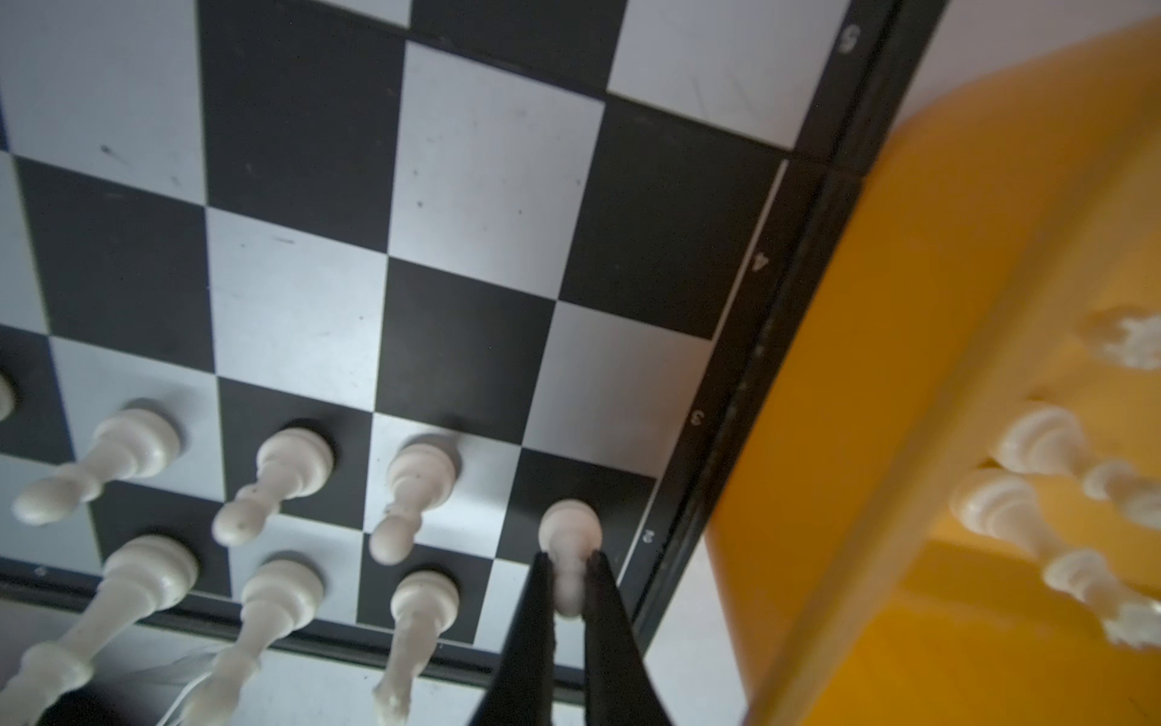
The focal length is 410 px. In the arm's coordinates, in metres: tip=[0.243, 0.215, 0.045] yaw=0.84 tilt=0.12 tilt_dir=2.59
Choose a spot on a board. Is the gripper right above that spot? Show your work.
Board: pixel (381, 222)
Where the gripper would land: (561, 528)
Offset right in the picture ≈ -0.036 m
Offset up in the picture ≈ 0.073 m
Picture right, in the arm's axes = (cos(yaw), sin(yaw)) = (cos(0.84), sin(0.84)) = (0.667, 0.745)
Picture up, in the arm's axes = (-sin(yaw), cos(yaw)) = (-0.745, 0.667)
Move = offset right × picture right + offset up × picture up = -0.036 × (0.667, 0.745) + 0.073 × (-0.745, 0.667) = (-0.078, 0.022) m
Goal = tip + move = (0.243, 0.215) + (-0.078, 0.022) = (0.165, 0.237) m
Length of the move = √((-0.078)² + 0.022²) = 0.081 m
Lined up (within 0.02 m)? 0.081 ≥ 0.02, so no
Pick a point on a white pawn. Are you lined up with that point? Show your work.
White pawn: pixel (295, 457)
Where the gripper would land: (561, 528)
Offset right in the picture ≈ -0.061 m
Offset up in the picture ≈ 0.025 m
Picture right, in the arm's axes = (cos(yaw), sin(yaw)) = (cos(0.84), sin(0.84)) = (0.667, 0.745)
Picture up, in the arm's axes = (-sin(yaw), cos(yaw)) = (-0.745, 0.667)
Move = offset right × picture right + offset up × picture up = -0.061 × (0.667, 0.745) + 0.025 × (-0.745, 0.667) = (-0.059, -0.029) m
Goal = tip + move = (0.243, 0.215) + (-0.059, -0.029) = (0.184, 0.186) m
Length of the move = √((-0.059)² + (-0.029)²) = 0.066 m
Lined up (within 0.02 m)? 0.066 ≥ 0.02, so no
